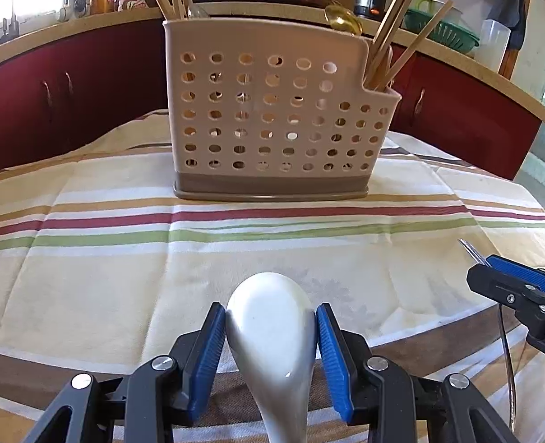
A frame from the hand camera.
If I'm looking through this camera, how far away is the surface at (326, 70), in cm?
17.1 centimeters
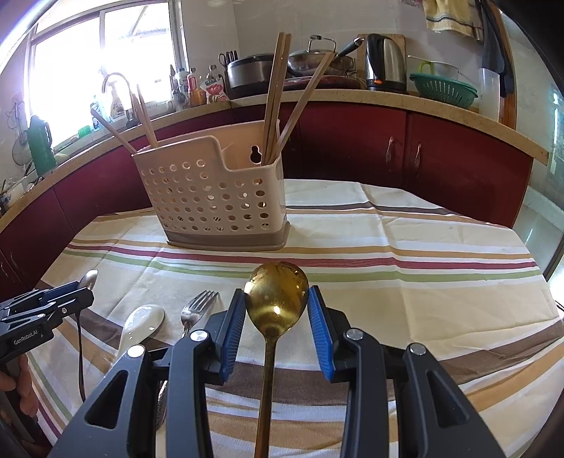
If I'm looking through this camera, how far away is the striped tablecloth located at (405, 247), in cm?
24.2 centimeters
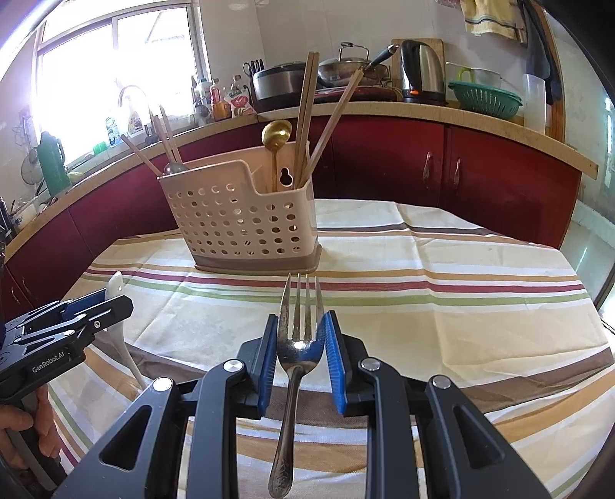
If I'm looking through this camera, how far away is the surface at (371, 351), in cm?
19.3 centimeters
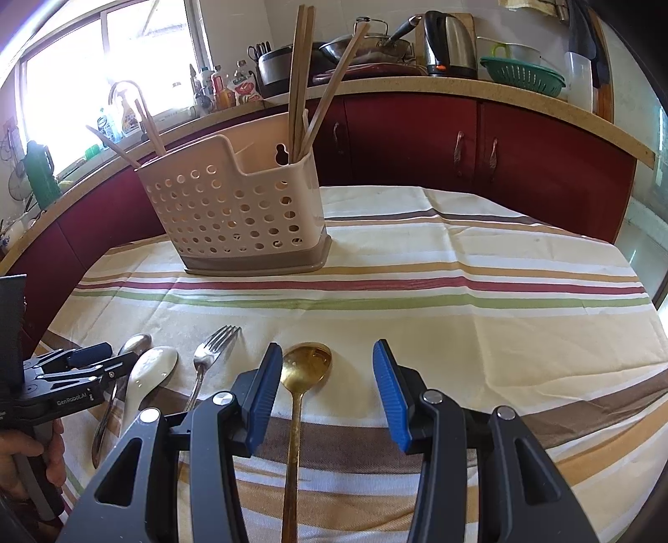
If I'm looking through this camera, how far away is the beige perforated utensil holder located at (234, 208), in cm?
21.2 centimeters
